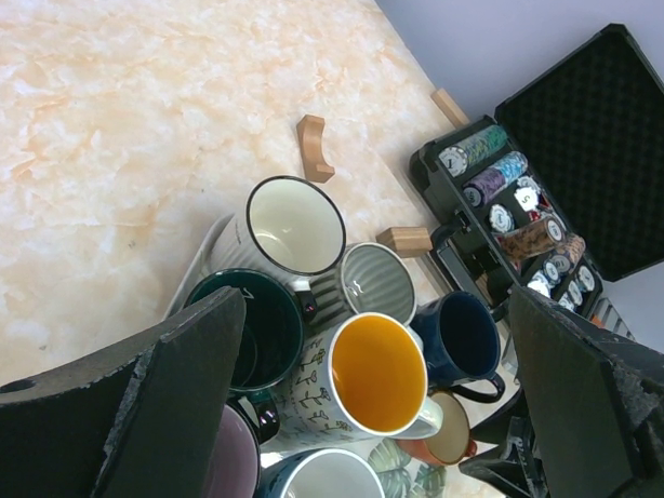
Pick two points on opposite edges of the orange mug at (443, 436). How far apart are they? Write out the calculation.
Actual size ≈ 6.3 cm
Edges: (425, 461), (464, 410)
Apparent size = √((464 − 425)² + (461 − 410)²) = 64 px
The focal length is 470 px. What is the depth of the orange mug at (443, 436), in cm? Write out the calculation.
Depth = focal length × actual size ÷ apparent size = 470 × 6.3 ÷ 64 = 46.3 cm
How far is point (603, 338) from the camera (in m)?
0.099
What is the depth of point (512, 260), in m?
0.614
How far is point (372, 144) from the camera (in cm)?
62.7
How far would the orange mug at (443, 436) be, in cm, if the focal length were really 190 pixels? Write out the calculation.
Depth = focal length × actual size ÷ apparent size = 190 × 6.3 ÷ 64 = 18.7 cm
